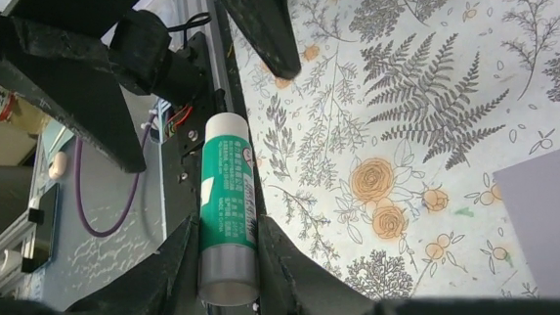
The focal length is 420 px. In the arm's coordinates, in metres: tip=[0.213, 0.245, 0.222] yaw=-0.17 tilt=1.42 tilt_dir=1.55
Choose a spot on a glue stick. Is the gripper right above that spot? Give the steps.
Glue stick: pixel (229, 284)
Where the gripper would land: (448, 305)
Error right in the picture ≈ 0.010 m (as if seen from straight overhead; perspective puts the point's pixel left of the landing spot)
Error up in the picture ≈ -0.025 m (as if seen from straight overhead; perspective puts the point's pixel above the landing spot)
Picture right, in the arm's axes = (cos(yaw), sin(yaw)) = (cos(-0.17), sin(-0.17)) = (0.986, -0.169)
Picture up, in the arm's axes = (-sin(yaw), cos(yaw)) = (0.169, 0.986)
Move = error right × picture right + error up × picture up = 0.010 × (0.986, -0.169) + (-0.025) × (0.169, 0.986) = (0.006, -0.026) m
New position = tip + move = (0.213, 0.245) + (0.006, -0.026) = (0.219, 0.219) m
Length of the move = √(0.006² + (-0.026)²) = 0.027 m
Lined up (within 0.02 m)? 0.027 ≥ 0.02, so no
